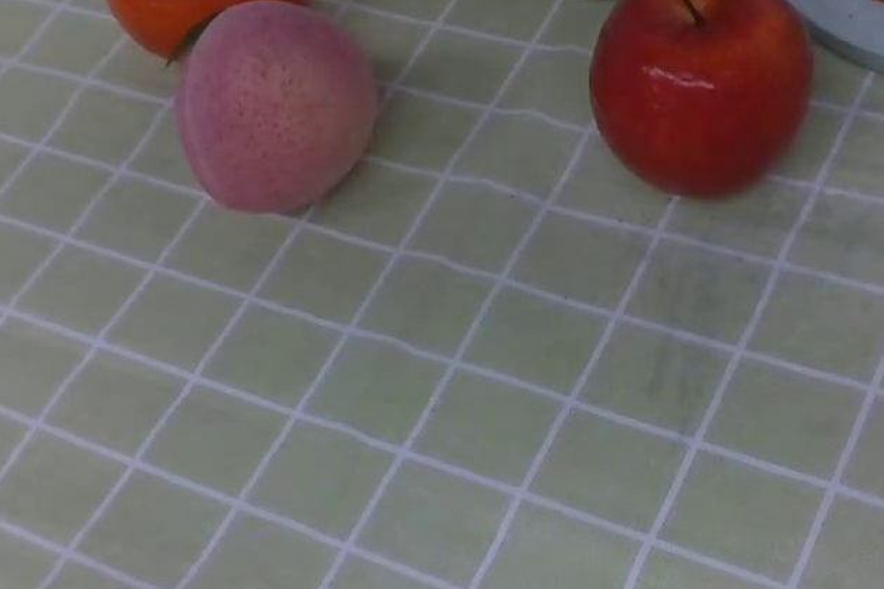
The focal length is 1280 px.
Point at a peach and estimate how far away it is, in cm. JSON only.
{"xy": [275, 104], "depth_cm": 47.8}
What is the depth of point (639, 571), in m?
0.416
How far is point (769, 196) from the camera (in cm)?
48.9
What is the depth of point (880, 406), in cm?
43.2
